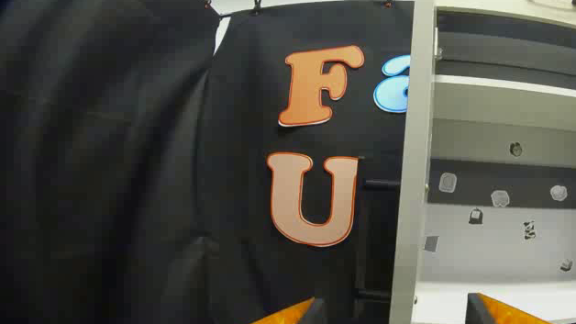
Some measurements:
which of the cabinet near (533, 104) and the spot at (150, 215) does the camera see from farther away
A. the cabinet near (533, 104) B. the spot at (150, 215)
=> B
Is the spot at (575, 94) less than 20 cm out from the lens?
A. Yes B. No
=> B
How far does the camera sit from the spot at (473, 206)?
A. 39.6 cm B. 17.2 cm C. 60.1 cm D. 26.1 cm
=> C
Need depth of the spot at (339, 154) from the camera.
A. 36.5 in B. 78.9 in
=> A
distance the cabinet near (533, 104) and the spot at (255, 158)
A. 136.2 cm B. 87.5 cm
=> B
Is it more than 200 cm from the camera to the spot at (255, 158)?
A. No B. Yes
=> A
